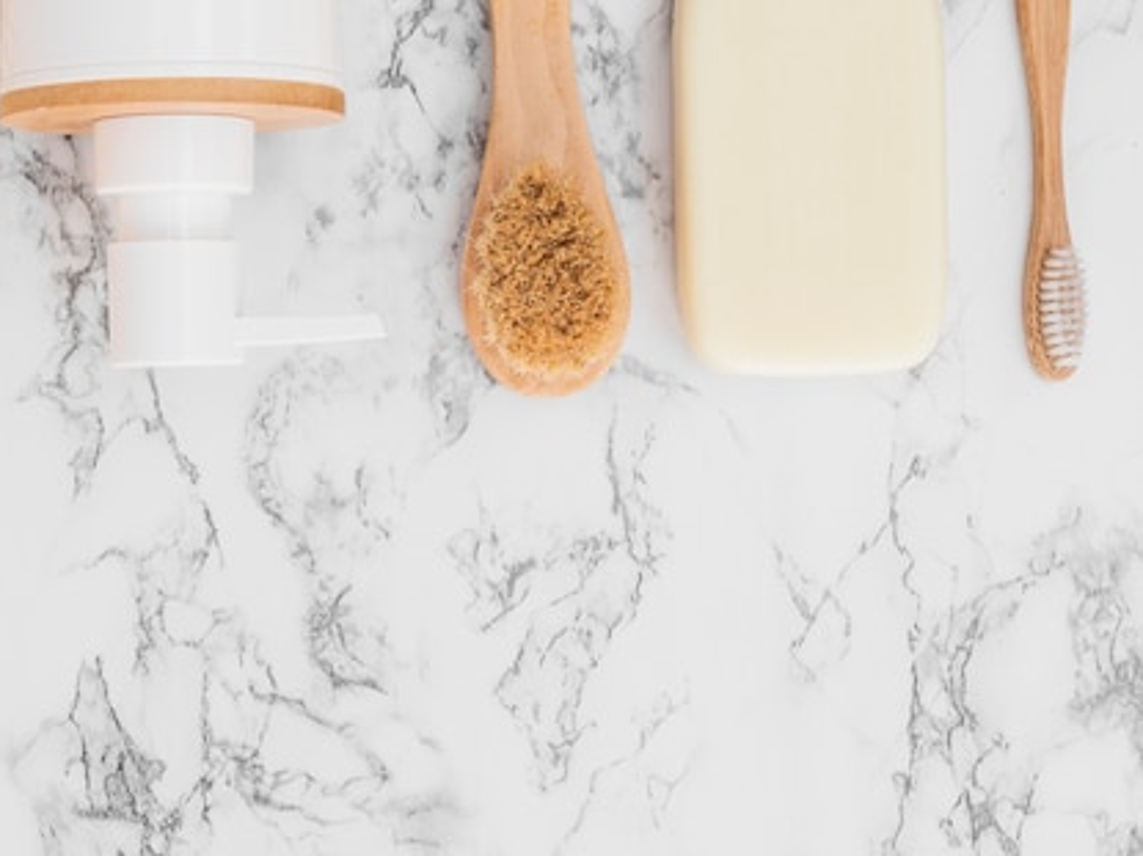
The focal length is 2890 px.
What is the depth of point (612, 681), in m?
0.650
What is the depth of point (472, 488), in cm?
64.3
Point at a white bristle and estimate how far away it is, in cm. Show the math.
Pixel: (1061, 306)
Edge pixels: (1061, 249), (1064, 370)
Apparent span = sqrt((1064 - 1061)^2 + (370 - 249)^2) = 121 px
Real span: about 2.7 cm
Distance = focal length * real span / apparent span = 2890 * 2.7 / 121 = 64.5 cm
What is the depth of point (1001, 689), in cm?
65.6
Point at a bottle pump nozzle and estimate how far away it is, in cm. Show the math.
Pixel: (185, 246)
Edge pixels: (136, 116), (232, 361)
Apparent span = sqrt((232 - 136)^2 + (361 - 116)^2) = 263 px
Real span: about 5.5 cm
Distance = focal length * real span / apparent span = 2890 * 5.5 / 263 = 60.4 cm
